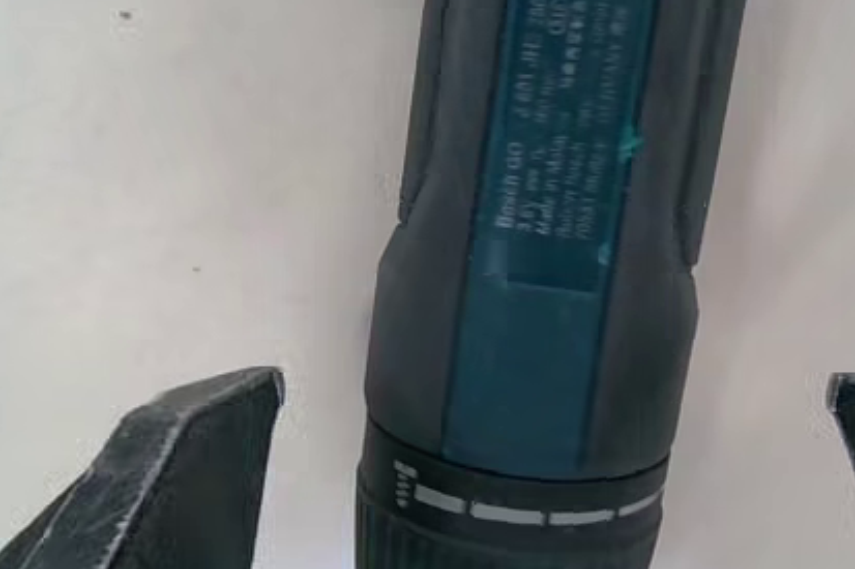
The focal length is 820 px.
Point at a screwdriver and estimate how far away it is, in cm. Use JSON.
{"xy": [572, 121], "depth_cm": 8.1}
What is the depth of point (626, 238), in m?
0.09
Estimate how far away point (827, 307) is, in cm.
11.0
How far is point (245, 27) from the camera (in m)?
0.10
